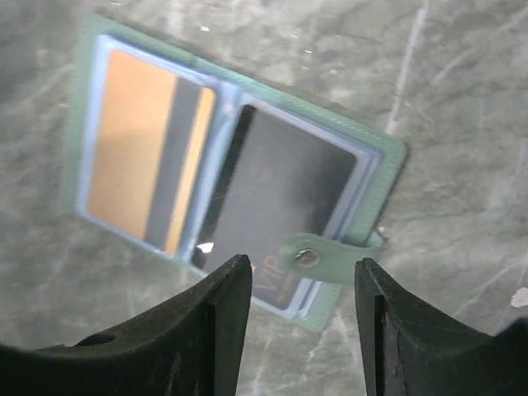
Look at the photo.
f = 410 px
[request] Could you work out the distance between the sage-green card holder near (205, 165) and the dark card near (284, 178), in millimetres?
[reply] 41 millimetres
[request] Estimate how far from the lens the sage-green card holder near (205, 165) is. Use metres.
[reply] 0.199 metres
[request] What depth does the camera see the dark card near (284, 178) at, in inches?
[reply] 7.5 inches
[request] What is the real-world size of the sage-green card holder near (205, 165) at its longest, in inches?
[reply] 6.8 inches
